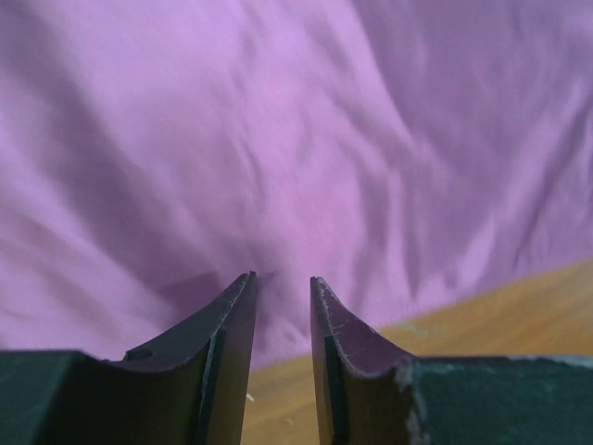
(1) Please report the distance between the fingertips and the napkin seen at <278, 139>.
Solution: 6.4 centimetres
